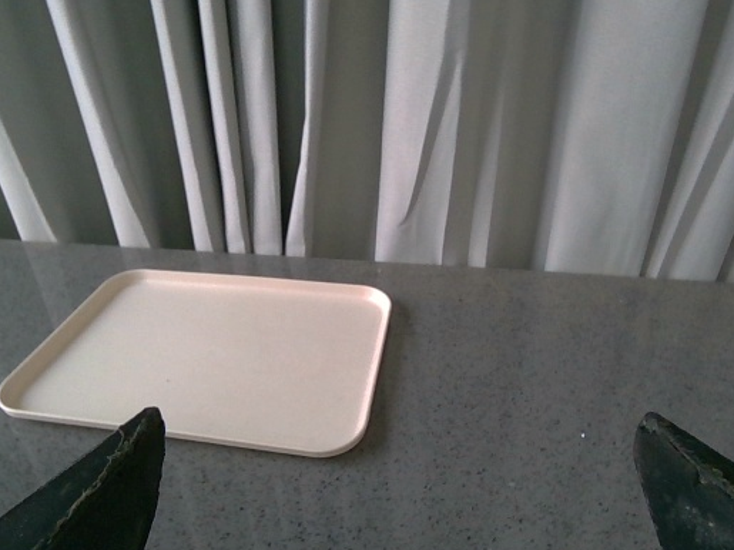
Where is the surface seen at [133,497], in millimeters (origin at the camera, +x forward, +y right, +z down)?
(83, -36, 34)

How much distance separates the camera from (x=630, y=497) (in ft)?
1.218

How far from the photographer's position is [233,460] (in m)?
0.400

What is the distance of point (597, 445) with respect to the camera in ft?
1.355

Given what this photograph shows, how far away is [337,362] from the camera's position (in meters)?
0.496

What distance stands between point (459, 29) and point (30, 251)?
571 mm

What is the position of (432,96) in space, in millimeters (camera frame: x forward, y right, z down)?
(522, 59, -162)

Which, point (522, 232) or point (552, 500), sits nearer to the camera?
point (552, 500)

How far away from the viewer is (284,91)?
58.1 cm

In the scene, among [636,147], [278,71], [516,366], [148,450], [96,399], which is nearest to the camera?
[148,450]

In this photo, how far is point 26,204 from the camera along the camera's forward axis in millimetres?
689

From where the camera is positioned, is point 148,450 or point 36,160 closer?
point 148,450

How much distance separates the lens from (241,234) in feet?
2.197

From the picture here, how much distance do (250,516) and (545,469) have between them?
0.670ft

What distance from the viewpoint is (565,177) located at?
57.8 cm

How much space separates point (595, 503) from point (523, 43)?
39.1 cm

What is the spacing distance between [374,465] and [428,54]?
34.7 cm

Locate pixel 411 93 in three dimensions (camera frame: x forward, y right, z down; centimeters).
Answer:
(53.0, 4.0, -16.7)

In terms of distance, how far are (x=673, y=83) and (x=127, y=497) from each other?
54.0 centimetres

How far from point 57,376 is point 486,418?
0.364 metres

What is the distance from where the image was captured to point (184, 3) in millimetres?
541

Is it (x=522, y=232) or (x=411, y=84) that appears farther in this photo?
(x=522, y=232)

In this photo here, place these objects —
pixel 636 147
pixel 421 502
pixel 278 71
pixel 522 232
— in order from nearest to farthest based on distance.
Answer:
pixel 421 502 → pixel 636 147 → pixel 278 71 → pixel 522 232
